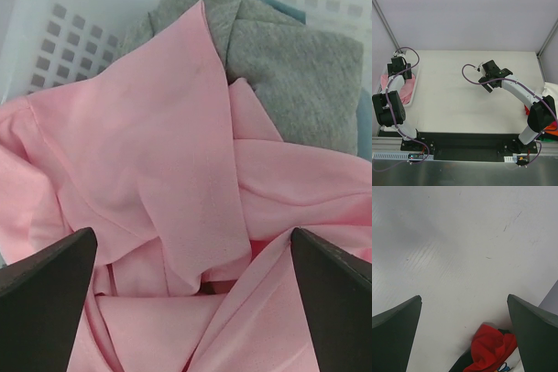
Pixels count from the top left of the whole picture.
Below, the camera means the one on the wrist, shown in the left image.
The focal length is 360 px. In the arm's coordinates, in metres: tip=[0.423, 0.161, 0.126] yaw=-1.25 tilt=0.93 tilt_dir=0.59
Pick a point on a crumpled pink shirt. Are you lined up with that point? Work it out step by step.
Crumpled pink shirt: pixel (166, 181)
Spot straight below the gripper: (202, 232)
Offset right in the image ~ -0.019 m
Offset up in the image ~ 0.024 m
Image right, in the arm's axes = (cos(yaw), sin(yaw)) = (cos(-1.25), sin(-1.25)) = (0.315, -0.949)
Image up, in the arm's axes = (-sin(yaw), cos(yaw)) = (0.949, 0.315)
Move = offset right * image right + offset up * image up = -0.019 * (0.315, -0.949) + 0.024 * (0.949, 0.315) = (0.017, 0.026) m
Target = tip + move = (0.423, 0.161) + (0.017, 0.026) = (0.440, 0.187) m
Distance to move = sqrt(0.017**2 + 0.026**2) = 0.031 m
Lined up (within 0.02 m)? 0.031 >= 0.02, so no
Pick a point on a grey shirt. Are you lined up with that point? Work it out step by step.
Grey shirt: pixel (294, 71)
Spot straight below the gripper: (202, 232)
Offset right in the image ~ 0.039 m
Offset up in the image ~ 0.077 m
Image right, in the arm's axes = (cos(yaw), sin(yaw)) = (cos(-1.25), sin(-1.25)) = (0.315, -0.949)
Image up, in the arm's axes = (-sin(yaw), cos(yaw)) = (0.949, 0.315)
Move = offset right * image right + offset up * image up = 0.039 * (0.315, -0.949) + 0.077 * (0.949, 0.315) = (0.085, -0.013) m
Target = tip + move = (0.423, 0.161) + (0.085, -0.013) = (0.508, 0.148) m
Distance to move = sqrt(0.085**2 + (-0.013)**2) = 0.086 m
Lined up (within 0.02 m)? 0.086 >= 0.02, so no
